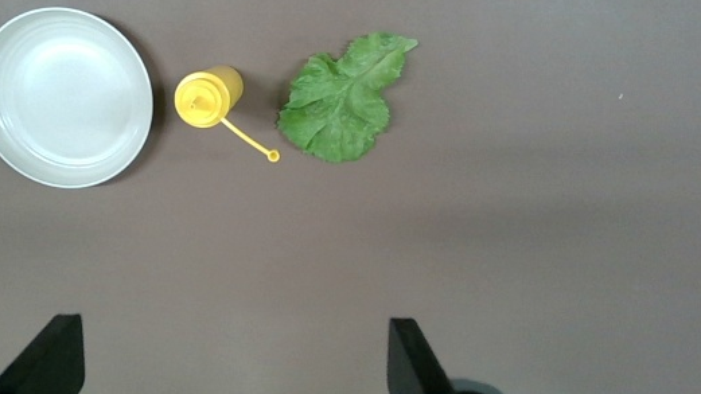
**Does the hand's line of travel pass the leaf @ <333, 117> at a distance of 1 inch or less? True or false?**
False.

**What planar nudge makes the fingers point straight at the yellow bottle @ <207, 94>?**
Left: 1.7 inches, up: 2.6 inches.

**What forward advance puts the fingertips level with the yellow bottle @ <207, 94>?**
11.2 inches.

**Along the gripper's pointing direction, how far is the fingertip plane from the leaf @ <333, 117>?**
16.7 inches.

